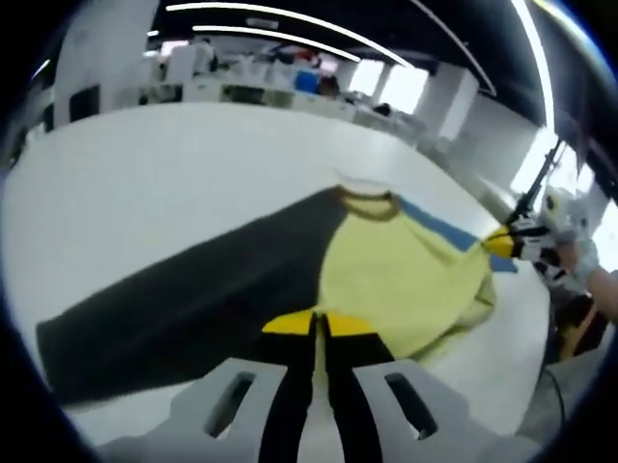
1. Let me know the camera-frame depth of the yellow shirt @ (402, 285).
8.5 in
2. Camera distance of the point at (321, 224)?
10.0 in
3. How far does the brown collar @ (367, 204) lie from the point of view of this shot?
13.0 in
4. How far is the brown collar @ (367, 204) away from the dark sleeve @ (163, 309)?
12.3 in
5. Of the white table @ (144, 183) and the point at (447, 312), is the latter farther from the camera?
no
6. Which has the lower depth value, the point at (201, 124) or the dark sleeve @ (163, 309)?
the dark sleeve @ (163, 309)
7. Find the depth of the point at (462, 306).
6.3 in
